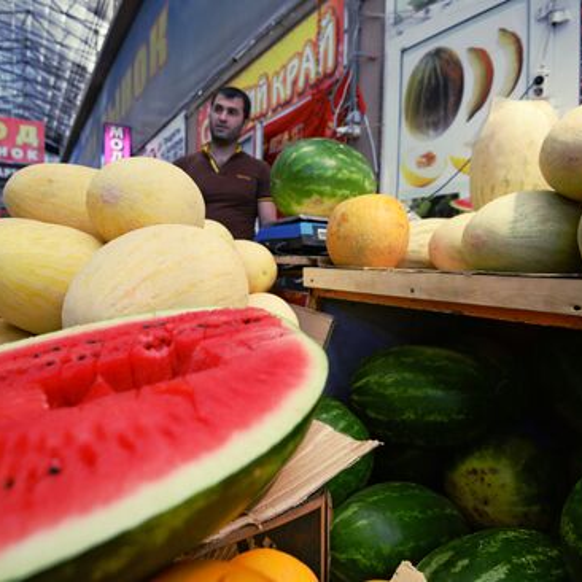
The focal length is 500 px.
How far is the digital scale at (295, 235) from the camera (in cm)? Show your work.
Edge pixels: (255, 235), (326, 235)
Actual size ≈ 26.2 cm
Size in pixels = 326 − 255 = 71 px
Depth = focal length × actual size ÷ size in pixels = 500 × 26.2 ÷ 71 = 184.5 cm
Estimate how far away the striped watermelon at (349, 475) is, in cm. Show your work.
Edge pixels: (326, 395), (344, 501)
Actual size ≈ 26.0 cm
Size in pixels = √((344 − 326)² + (501 − 395)²) = 108 px
Depth = focal length × actual size ÷ size in pixels = 500 × 26.0 ÷ 108 = 120.4 cm
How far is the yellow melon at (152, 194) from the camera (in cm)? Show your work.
Edge pixels: (86, 200), (204, 200)
Actual size ≈ 20.3 cm
Size in pixels = 204 − 86 = 118 px
Depth = focal length × actual size ÷ size in pixels = 500 × 20.3 ÷ 118 = 86.0 cm
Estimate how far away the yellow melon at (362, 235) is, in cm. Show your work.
Edge pixels: (326, 230), (409, 230)
Actual size ≈ 22.9 cm
Size in pixels = 409 − 326 = 83 px
Depth = focal length × actual size ÷ size in pixels = 500 × 22.9 ÷ 83 = 138.0 cm
